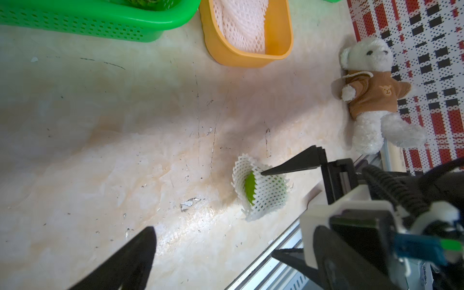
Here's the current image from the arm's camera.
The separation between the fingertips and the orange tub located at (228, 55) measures 9.8in.
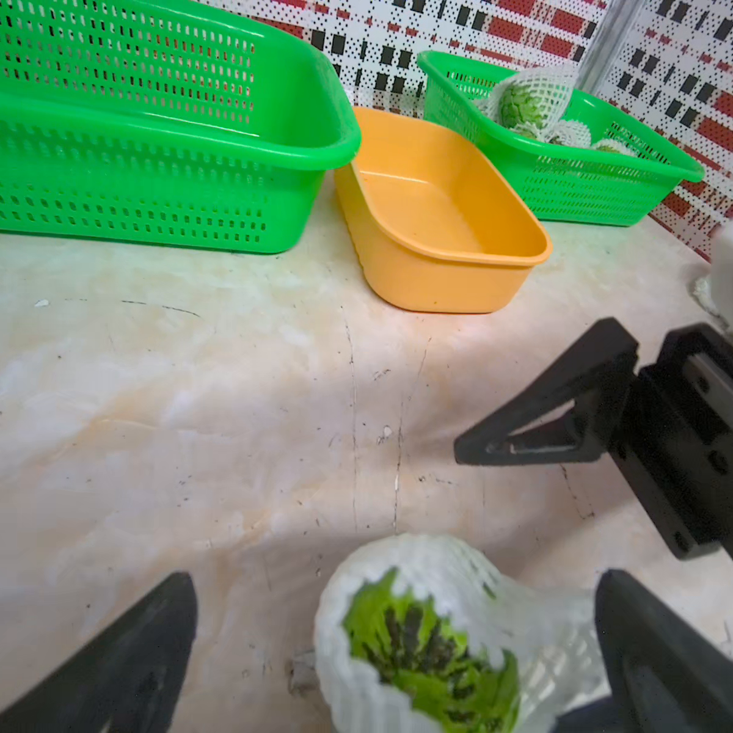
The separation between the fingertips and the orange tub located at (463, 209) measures 16.8in.
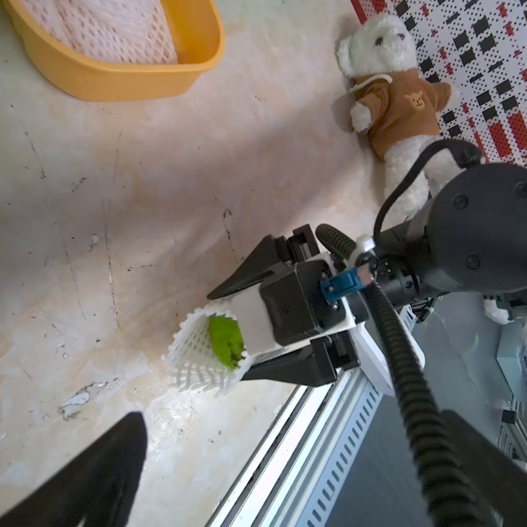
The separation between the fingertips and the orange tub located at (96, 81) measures 10.7in.
